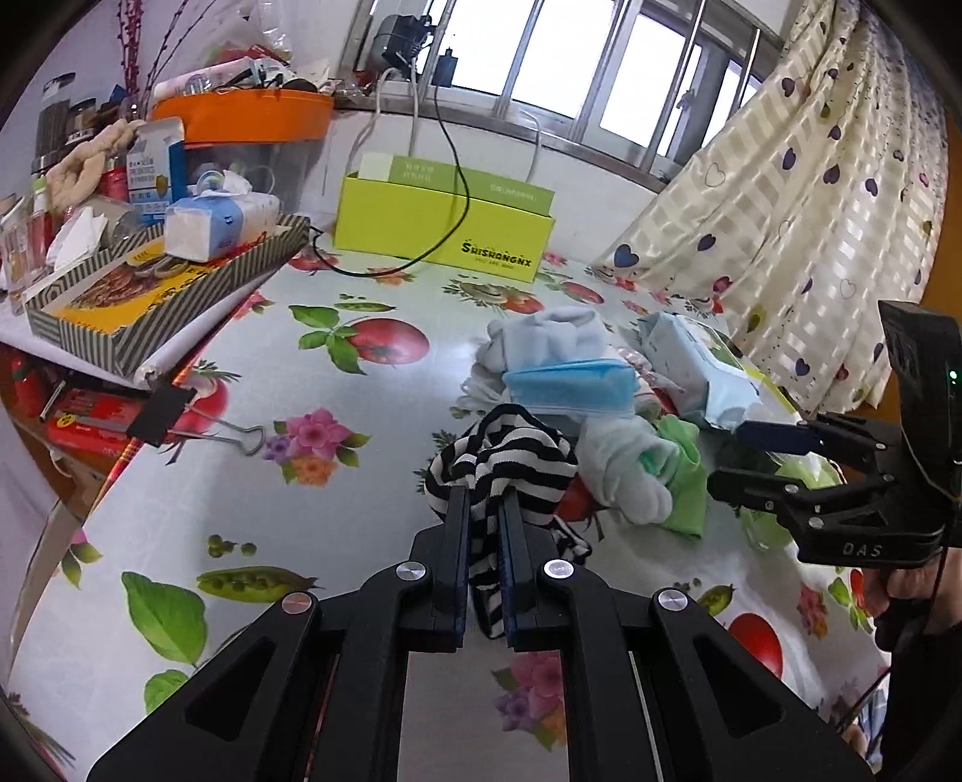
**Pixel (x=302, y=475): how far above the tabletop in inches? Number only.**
0.0

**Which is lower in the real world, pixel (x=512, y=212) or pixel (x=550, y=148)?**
pixel (x=512, y=212)

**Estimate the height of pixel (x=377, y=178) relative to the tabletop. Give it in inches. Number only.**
3.8

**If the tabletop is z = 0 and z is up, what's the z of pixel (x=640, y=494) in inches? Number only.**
1.1

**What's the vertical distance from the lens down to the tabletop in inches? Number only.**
6.3

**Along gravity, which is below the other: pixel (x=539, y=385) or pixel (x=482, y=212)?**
pixel (x=539, y=385)

